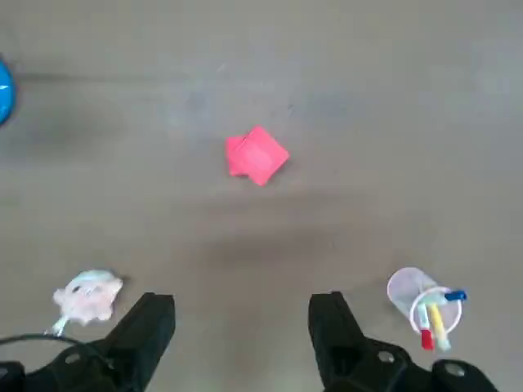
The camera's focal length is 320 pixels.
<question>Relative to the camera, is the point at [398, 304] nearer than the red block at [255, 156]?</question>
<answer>No</answer>
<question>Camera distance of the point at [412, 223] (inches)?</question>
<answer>23.4</answer>
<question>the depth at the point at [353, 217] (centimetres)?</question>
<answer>58.4</answer>
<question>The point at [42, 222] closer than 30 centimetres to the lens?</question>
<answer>No</answer>
